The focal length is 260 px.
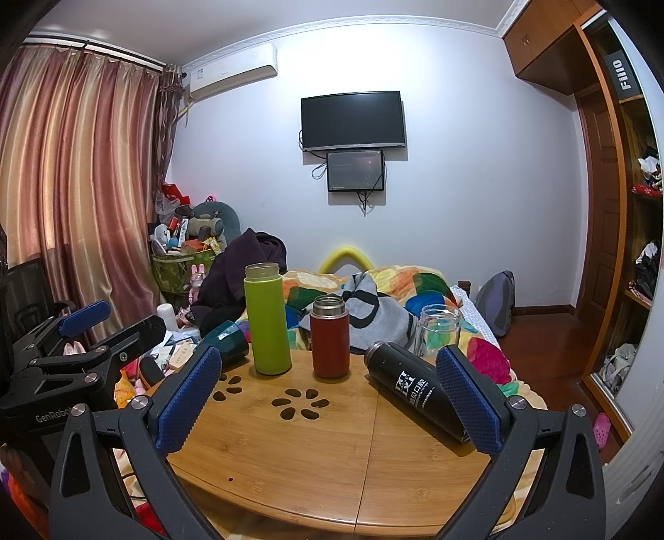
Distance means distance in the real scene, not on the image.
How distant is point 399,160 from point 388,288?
1.09 m

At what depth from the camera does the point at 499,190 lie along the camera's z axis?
1.52 m

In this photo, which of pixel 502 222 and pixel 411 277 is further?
pixel 502 222

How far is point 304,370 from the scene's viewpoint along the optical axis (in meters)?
0.42

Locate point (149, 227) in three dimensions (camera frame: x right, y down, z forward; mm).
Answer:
(-1477, -403, 1748)

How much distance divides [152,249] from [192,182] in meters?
0.70

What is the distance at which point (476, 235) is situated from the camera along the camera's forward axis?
1.66 m

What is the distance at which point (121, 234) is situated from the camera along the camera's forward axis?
1397mm

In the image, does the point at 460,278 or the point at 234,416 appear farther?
the point at 460,278

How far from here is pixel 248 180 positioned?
1903 mm

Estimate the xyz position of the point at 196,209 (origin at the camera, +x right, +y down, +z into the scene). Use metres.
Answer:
(-1.103, -0.561, 1.947)

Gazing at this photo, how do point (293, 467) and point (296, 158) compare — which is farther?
point (296, 158)

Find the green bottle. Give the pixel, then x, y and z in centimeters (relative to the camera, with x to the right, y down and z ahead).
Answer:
(267, 319), at (-9.0, 6.6, 38.2)

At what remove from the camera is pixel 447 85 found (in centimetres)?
137.2

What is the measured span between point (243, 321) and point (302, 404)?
54.4 centimetres

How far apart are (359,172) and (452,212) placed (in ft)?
2.41

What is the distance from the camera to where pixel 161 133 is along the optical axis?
1.68 metres

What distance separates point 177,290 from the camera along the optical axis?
5.742 feet
